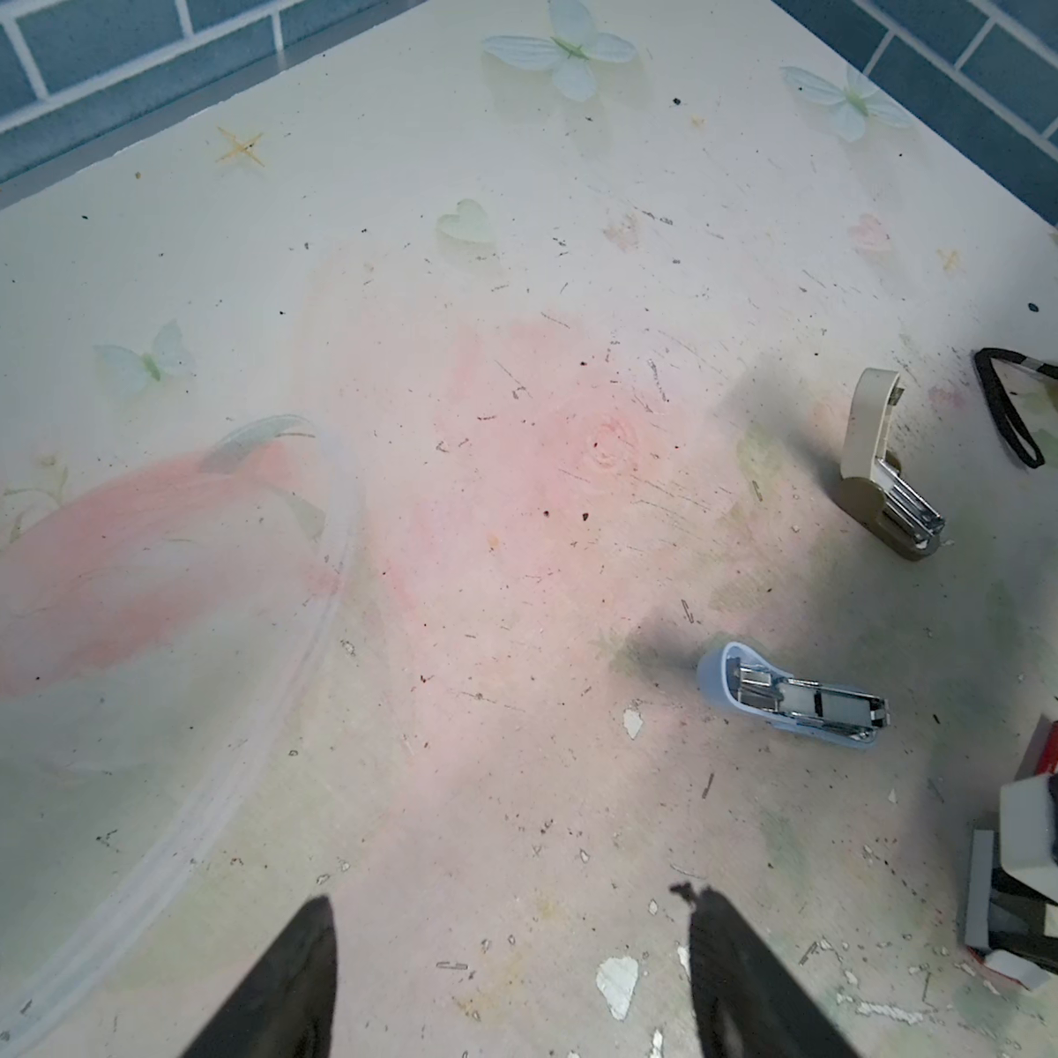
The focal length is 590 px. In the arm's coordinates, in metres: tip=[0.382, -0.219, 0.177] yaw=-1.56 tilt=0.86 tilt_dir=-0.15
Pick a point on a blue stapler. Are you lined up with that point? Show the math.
Blue stapler: at (786, 703)
Where the gripper would land if lowered straight down: (431, 868)
Gap right in the image ≈ 0.164 m
Gap up in the image ≈ 0.064 m
Image right, in the arm's axes = (cos(yaw), sin(yaw)) = (cos(-1.56), sin(-1.56)) = (0.011, -1.000)
Image up, in the arm's axes = (-sin(yaw), cos(yaw)) = (1.000, 0.011)
Move = gap right * image right + gap up * image up = 0.164 * (0.011, -1.000) + 0.064 * (1.000, 0.011) = (0.066, -0.163) m
Target = tip + move = (0.382, -0.219) + (0.066, -0.163) = (0.448, -0.382) m
Length of the move = sqrt(0.066^2 + (-0.163)^2) = 0.176 m
Lined up (within 0.02 m)? 0.176 >= 0.02, so no
